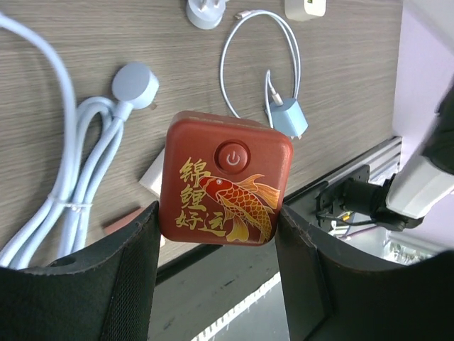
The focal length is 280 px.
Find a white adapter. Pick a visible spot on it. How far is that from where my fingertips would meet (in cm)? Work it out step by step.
Where the fingertips would meet: at (221, 206), depth ≈ 14.9 cm
White adapter: at (299, 10), depth ≈ 35.2 cm
Forward = object depth - fingertip depth = 35.2 - 14.9 = 20.3 cm
Right of the fingertips ≈ 9.4 cm
Down from the fingertips ≈ -22.4 cm
Straight-line distance = √(forward² + right² + down²) = √(20.3² + 9.4² + (-22.4)²) = 31.7 cm
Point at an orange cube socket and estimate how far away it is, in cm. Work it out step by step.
Location: (225, 172)
Opposite edges: (163, 173), (284, 191)
Size in the image = √((284 - 163)² + (191 - 173)²) = 122 px
Physical size ≈ 5.5 cm
Depth = focal length × physical size / size in the image = 280 × 5.5 / 122 = 12.6 cm
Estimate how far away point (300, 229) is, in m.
0.101
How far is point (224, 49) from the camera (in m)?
0.308
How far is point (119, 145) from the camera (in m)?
0.255
